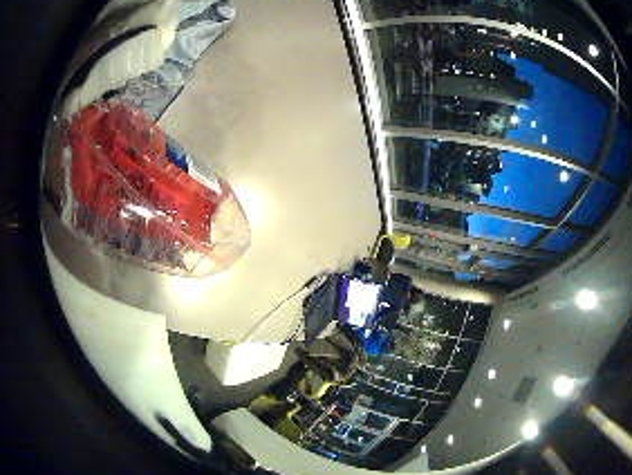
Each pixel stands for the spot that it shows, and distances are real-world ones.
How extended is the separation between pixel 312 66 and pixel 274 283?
649mm

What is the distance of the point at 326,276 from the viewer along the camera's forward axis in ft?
2.578

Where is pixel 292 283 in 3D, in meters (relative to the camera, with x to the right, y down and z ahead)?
(-0.082, 0.159, 0.595)

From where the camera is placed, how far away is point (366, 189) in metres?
0.888

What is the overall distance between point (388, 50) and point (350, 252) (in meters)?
2.509

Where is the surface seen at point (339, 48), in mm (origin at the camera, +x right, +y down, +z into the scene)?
(49, -632, 338)

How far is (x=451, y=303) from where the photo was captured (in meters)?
4.757

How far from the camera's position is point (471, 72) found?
1.347 metres

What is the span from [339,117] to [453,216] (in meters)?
4.528

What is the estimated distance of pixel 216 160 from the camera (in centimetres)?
27.4

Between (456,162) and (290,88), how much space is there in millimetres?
5066

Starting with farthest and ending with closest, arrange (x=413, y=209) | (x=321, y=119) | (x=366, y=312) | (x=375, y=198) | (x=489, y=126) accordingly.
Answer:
(x=413, y=209) → (x=489, y=126) → (x=375, y=198) → (x=366, y=312) → (x=321, y=119)

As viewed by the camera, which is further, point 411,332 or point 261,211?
point 411,332

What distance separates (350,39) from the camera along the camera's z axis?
75.0cm

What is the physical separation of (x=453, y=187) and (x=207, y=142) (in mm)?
5370

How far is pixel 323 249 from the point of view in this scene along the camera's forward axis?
2.298ft

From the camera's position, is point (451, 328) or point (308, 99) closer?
point (308, 99)

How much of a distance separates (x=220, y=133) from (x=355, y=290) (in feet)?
2.750

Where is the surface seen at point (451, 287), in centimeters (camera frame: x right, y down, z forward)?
(270.8, 123.2, 285.0)

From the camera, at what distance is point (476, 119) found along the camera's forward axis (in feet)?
6.808

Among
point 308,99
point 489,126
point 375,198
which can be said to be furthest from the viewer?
point 489,126

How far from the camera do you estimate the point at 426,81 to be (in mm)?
1944

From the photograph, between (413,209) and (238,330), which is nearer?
(238,330)
